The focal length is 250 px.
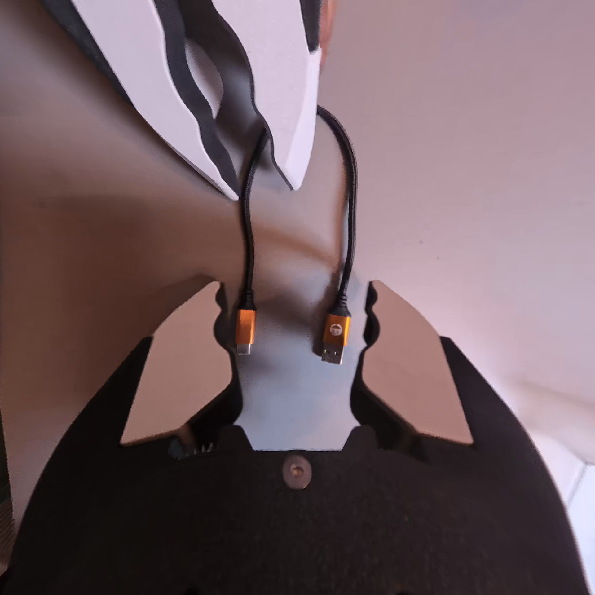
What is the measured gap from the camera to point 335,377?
0.518 ft

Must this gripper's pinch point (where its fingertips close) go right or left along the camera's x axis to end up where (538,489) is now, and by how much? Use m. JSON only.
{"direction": "right", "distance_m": 0.049}

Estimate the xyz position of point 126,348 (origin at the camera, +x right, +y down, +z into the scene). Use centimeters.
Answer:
(-10.4, 3.1, 15.2)

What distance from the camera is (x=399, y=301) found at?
107 mm

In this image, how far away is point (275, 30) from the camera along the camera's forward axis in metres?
0.079

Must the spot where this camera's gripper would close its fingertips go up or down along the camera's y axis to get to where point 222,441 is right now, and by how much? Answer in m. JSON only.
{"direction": "down", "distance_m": 0.042}

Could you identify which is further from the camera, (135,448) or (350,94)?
(350,94)

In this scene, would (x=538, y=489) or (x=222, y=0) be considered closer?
(x=538, y=489)

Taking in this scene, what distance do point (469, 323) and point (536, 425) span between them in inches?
3.32

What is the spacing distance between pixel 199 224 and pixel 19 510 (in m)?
0.214

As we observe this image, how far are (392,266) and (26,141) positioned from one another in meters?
0.221

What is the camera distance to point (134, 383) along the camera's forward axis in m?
0.072

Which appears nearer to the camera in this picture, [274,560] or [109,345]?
[274,560]

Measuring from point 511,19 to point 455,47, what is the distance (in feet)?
0.116

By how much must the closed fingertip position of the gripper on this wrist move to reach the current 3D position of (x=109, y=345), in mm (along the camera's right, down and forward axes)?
(-114, 38, 7)

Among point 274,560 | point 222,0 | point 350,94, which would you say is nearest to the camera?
point 274,560

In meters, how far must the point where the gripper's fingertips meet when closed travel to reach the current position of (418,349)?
0.077

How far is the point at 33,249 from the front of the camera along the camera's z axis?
14.5 cm

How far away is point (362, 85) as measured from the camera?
0.470ft

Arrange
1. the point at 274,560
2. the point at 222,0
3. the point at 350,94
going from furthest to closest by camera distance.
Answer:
the point at 350,94 > the point at 222,0 > the point at 274,560

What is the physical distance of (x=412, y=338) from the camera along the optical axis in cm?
8.8

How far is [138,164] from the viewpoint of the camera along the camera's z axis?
14.3cm

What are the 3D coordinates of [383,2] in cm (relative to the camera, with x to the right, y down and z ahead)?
(4.8, -16.5, 14.0)

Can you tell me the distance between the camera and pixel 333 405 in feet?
0.524

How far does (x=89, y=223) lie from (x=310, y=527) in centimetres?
18.0

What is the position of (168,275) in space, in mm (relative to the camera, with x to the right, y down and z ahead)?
(-77, -13, 149)

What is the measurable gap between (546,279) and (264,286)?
0.176 metres
